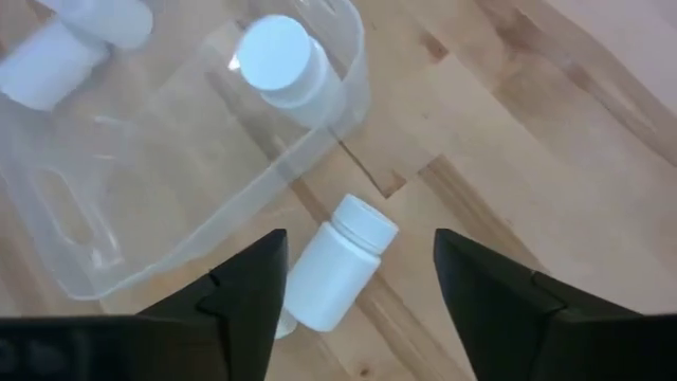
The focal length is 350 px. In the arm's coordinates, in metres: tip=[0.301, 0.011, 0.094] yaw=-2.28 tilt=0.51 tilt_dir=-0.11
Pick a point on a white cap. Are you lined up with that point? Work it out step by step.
White cap: at (361, 222)
Where the gripper would land: (406, 228)
Gap right in the picture ≈ -0.020 m
Gap up in the picture ≈ 0.004 m
Picture right, in the arm's axes = (cos(yaw), sin(yaw)) = (cos(-2.28), sin(-2.28)) = (-0.651, -0.759)
Picture up, in the arm's axes = (-sin(yaw), cos(yaw)) = (0.759, -0.651)
Move = gap right · picture right + gap up · picture up = -0.020 · (-0.651, -0.759) + 0.004 · (0.759, -0.651) = (0.016, 0.013) m
New position = tip + move = (0.301, 0.011) + (0.016, 0.013) = (0.317, 0.024) m
Length of the move = √(0.016² + 0.013²) = 0.021 m
Lined up (within 0.02 m)? 0.021 ≥ 0.02, so no
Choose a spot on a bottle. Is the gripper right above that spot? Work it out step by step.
Bottle: at (332, 271)
Where the gripper would land: (406, 228)
Gap right in the picture ≈ -0.034 m
Gap up in the picture ≈ -0.021 m
Picture right, in the arm's axes = (cos(yaw), sin(yaw)) = (cos(-2.28), sin(-2.28)) = (-0.651, -0.759)
Picture up, in the arm's axes = (-sin(yaw), cos(yaw)) = (0.759, -0.651)
Move = gap right · picture right + gap up · picture up = -0.034 · (-0.651, -0.759) + (-0.021) · (0.759, -0.651) = (0.006, 0.039) m
New position = tip + move = (0.301, 0.011) + (0.006, 0.039) = (0.307, 0.050) m
Length of the move = √(0.006² + 0.039²) = 0.039 m
Lined up (within 0.02 m)? 0.039 ≥ 0.02, so no
